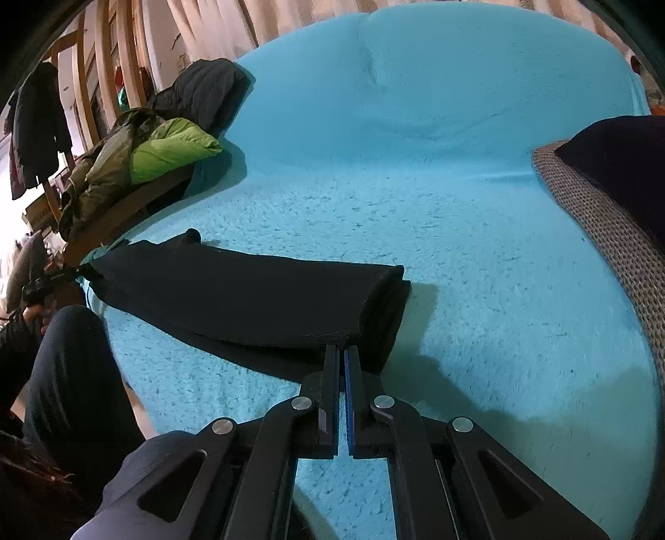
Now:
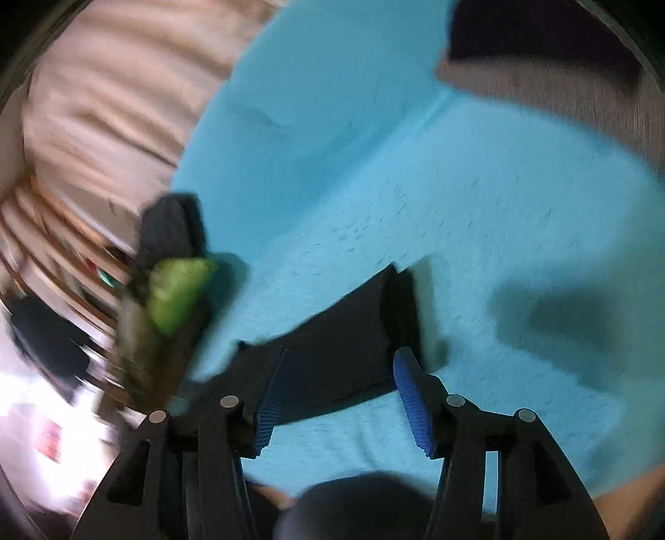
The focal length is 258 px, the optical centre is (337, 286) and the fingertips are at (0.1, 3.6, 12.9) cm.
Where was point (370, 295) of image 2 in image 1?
[361, 279]
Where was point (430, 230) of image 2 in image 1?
[449, 265]
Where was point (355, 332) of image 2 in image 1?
[325, 301]
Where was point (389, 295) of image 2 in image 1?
[384, 293]
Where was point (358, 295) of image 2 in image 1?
[349, 269]
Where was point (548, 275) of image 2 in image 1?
[538, 382]
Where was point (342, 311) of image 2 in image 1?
[319, 273]
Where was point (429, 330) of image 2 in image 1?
[403, 352]
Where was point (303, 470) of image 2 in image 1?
[176, 402]
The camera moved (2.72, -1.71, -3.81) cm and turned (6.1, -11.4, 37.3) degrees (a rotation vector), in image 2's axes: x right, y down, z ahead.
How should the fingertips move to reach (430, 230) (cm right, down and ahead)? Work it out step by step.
Match in image 1: (449, 265)
Lens distortion: small
Without the rotation = (449, 265) rotated by (-6.1, 11.4, -37.3) degrees = (478, 204)
Shift in x = 478 − 430 = 48 px
Pixels from centre = 478 − 337 = 141 px
Depth = (focal length × move right − pixels from centre × move ahead) ÷ shift = (258 × 2.72 − 141 × (-3.81)) ÷ 48 = (701.76 − (-537.21)) ÷ 48 = 1238.97 ÷ 48 = 25.8 cm
Right of the camera ≈ 9.9 cm
Down from the camera ≈ -6.0 cm
From the fingertips = (right, down, depth) − fingertips = (9.9, -6.0, 25.8) − (0.1, 3.6, 12.9) = (9.8, -9.6, 12.9) cm
Between the fingers? no
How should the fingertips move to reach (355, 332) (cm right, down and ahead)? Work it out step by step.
Match in image 1: (325, 301)
Lens distortion: small
Without the rotation = (325, 301) rotated by (-6.1, 11.4, -37.3) degrees = (394, 315)
Shift in x = 394 − 355 = 39 px
Pixels from centre = 394 − 337 = 57 px
Depth = (focal length × move right − pixels from centre × move ahead) ÷ shift = (258 × 2.72 − 57 × (-3.81)) ÷ 39 = (701.76 − (-217.17)) ÷ 39 = 918.93 ÷ 39 = 23.6 cm
Right of the camera = (x − centre x) × depth ÷ focal length = (355 − 337) × 23.6 ÷ 258 = 1.6 cm
Down from the camera = (y − centre y) × depth ÷ focal length = (332 − 286) × 23.6 ÷ 258 = 4.2 cm
From the fingertips = (right, down, depth) − fingertips = (1.6, 4.2, 23.6) − (0.1, 3.6, 12.9) = (1.5, 0.6, 10.7) cm
Between the fingers? no
